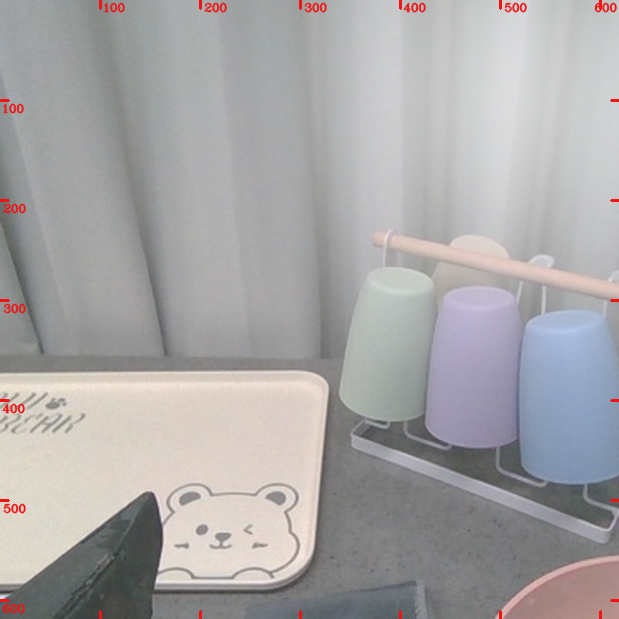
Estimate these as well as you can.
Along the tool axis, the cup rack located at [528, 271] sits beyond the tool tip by thirty-nine centimetres.
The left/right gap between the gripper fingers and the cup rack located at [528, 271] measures eleven centimetres right.
